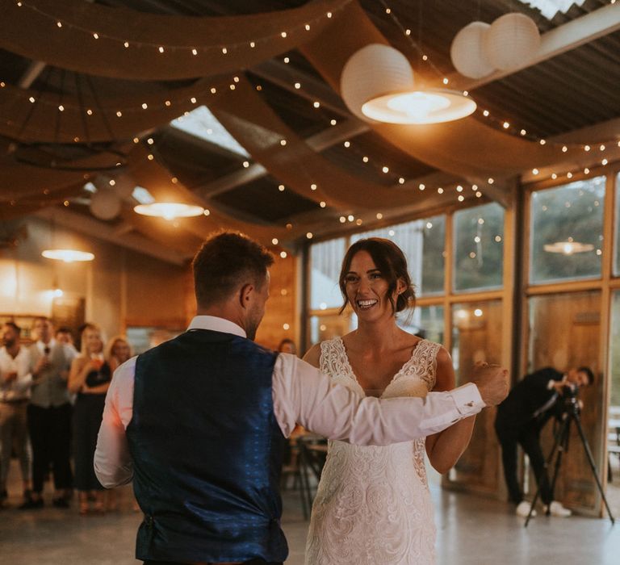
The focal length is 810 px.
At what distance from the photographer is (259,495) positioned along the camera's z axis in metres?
1.67

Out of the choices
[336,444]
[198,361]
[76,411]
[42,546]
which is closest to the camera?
[198,361]

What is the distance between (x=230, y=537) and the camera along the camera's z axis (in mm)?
1633

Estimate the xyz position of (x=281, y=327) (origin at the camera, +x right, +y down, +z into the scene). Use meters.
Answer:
(-0.47, 0.73, 13.26)

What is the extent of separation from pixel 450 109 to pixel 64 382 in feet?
15.9

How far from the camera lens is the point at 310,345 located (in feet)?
41.1

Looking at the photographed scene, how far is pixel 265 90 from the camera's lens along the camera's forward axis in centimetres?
877

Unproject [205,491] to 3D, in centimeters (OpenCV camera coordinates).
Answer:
(-21, 42, 164)

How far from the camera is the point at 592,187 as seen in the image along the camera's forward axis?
762 centimetres

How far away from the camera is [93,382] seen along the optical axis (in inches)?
283

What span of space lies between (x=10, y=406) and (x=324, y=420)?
659 centimetres

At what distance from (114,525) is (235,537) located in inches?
215

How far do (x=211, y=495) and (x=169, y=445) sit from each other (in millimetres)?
132

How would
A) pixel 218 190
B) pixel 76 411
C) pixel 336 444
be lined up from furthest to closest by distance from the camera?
pixel 218 190 > pixel 76 411 > pixel 336 444

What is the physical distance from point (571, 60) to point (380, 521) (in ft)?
17.1

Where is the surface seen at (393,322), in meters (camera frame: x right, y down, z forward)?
(0.26, 0.12, 2.51)

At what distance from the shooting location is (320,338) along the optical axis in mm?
12523

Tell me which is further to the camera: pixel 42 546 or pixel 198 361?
pixel 42 546

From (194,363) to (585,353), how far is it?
21.7 ft

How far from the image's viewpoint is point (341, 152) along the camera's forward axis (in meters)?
9.87

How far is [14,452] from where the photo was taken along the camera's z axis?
11.6 meters
